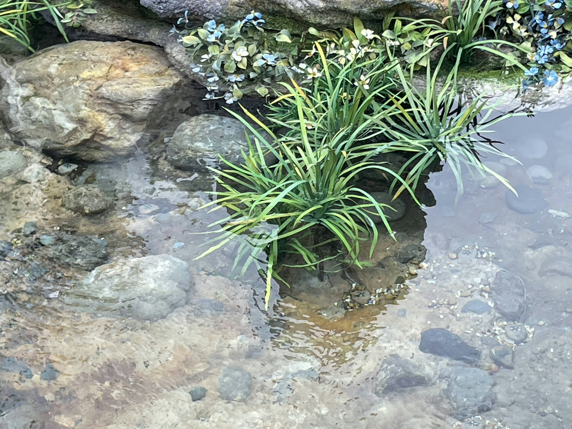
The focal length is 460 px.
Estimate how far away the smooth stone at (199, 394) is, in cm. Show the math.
Endpoints: (188, 392), (206, 392)
Physical size ≈ 8.6 cm
Apparent size = 206 − 188 = 18 px
Distance from the camera = focal length × physical size ÷ apparent size = 460 × 8.6 ÷ 18 = 219.8 cm
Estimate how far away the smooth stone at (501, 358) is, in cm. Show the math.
Endpoints: (489, 354), (513, 354)
Physical size ≈ 12.1 cm
Apparent size = 513 − 489 = 24 px
Distance from the camera = focal length × physical size ÷ apparent size = 460 × 12.1 ÷ 24 = 231.9 cm
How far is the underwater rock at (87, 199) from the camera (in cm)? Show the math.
Endpoints: (64, 205), (110, 197)
Physical size ≈ 31.2 cm
Apparent size = √((110 − 64)² + (205 − 197)²) = 47 px
Distance from the camera = focal length × physical size ÷ apparent size = 460 × 31.2 ÷ 47 = 305.4 cm
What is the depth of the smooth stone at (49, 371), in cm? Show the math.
Endpoints: (51, 364), (41, 379)
Physical size ≈ 8.8 cm
Apparent size = √((51 − 41)² + (379 − 364)²) = 18 px
Distance from the camera = focal length × physical size ÷ apparent size = 460 × 8.8 ÷ 18 = 224.9 cm
